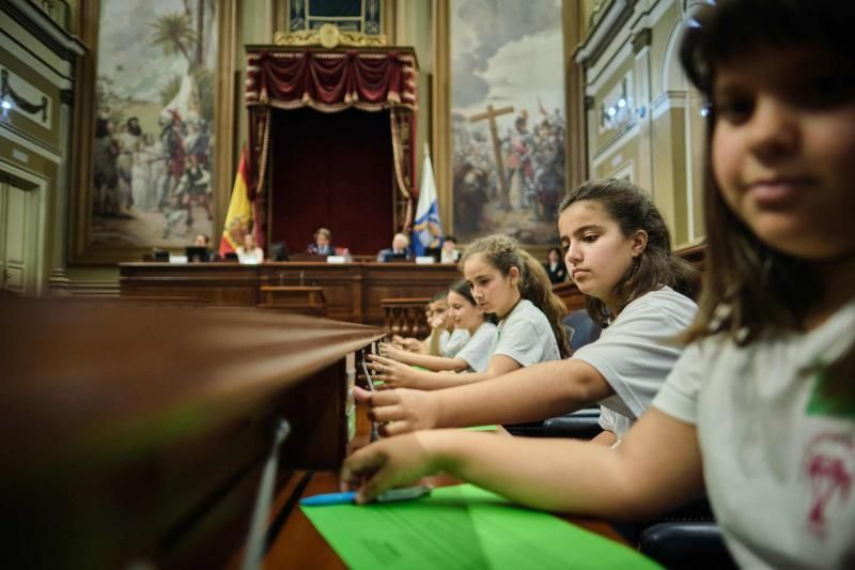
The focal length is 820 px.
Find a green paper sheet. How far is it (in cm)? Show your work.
Location: (464, 536)
Endpoints: (310, 520), (656, 565)
Span in the image = sqrt((656 - 310)^2 + (565 - 520)^2) = 349 px
Real span: about 31.5 cm
Distance = focal length * real span / span in the image = 820 * 31.5 / 349 = 74.0 cm
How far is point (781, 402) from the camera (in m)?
0.68
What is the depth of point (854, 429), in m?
0.63
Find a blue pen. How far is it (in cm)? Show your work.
Location: (381, 498)
Endpoints: (300, 502), (430, 491)
Span in the image = sqrt((430 - 300)^2 + (502 - 491)^2) = 130 px
Real span: about 13.1 cm
Distance = focal length * real span / span in the image = 820 * 13.1 / 130 = 82.6 cm
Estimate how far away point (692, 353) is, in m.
0.80
